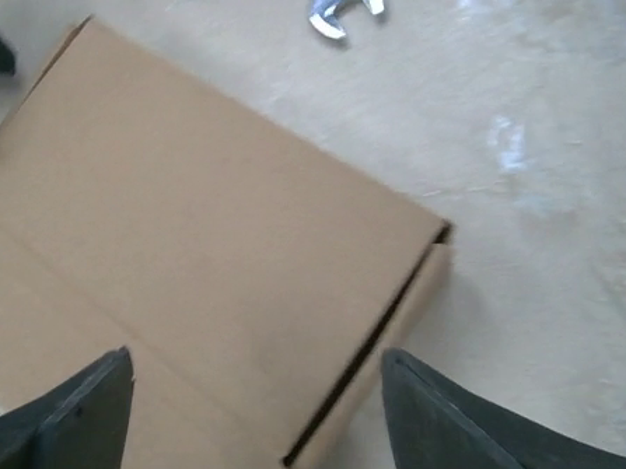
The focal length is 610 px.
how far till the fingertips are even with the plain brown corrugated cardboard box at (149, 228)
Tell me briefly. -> 0.072 m ahead.
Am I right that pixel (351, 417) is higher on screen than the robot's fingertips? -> No.
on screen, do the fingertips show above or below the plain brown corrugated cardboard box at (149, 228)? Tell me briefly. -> In the photo, the fingertips are below the plain brown corrugated cardboard box at (149, 228).
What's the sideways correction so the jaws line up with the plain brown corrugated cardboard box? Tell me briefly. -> Close to 0.040 m left.
